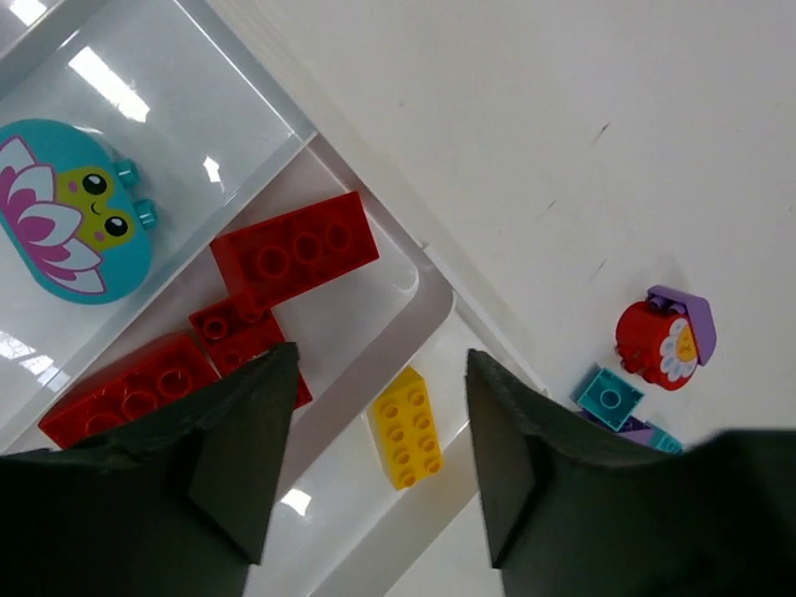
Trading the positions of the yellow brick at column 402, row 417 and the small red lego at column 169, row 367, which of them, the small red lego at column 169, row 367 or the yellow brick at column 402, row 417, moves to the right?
the small red lego

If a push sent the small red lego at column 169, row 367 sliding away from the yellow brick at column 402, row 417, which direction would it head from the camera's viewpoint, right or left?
left

